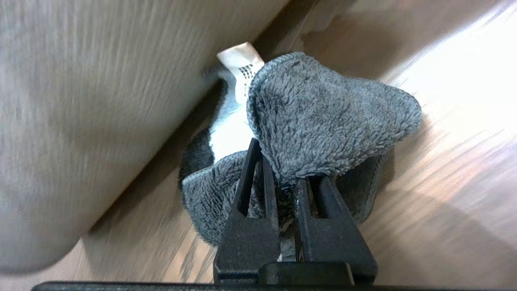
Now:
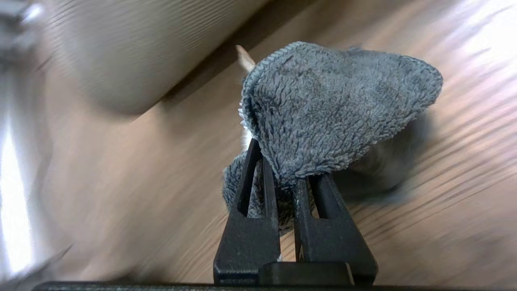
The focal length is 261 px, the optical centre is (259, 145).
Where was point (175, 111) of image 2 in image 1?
[98, 246]
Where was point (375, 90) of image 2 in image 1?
moved
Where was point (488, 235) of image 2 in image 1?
out of view
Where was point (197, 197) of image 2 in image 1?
out of view
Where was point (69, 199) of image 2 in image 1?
out of view
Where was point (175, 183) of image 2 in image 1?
out of view
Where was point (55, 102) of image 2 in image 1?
out of view
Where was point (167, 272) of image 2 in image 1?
out of view
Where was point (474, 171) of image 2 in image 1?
out of view
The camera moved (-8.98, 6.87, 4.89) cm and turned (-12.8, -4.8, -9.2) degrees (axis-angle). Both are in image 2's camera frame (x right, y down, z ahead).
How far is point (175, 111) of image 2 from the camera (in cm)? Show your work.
Match in image 1: (98, 246)
Lens distortion: small
Corrected for the turn = (98, 246) rotated by (12.8, 4.8, 9.2) degrees = (125, 158)
Disparity in x = 125 - 175 = -50 px
Pixels from centre = 125 - 259 = -134 px
Depth = (focal length * move right - pixels from centre * move ahead) / disparity = (261 * (-8.98) - (-134) * 4.89) / (-50) = (-2343.78 - (-655.26)) / (-50) = -1688.52 / (-50) = 33.8 cm
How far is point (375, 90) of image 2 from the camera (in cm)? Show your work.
Match in image 1: it moved, so can't triangulate
Estimated depth: about 9.9 cm
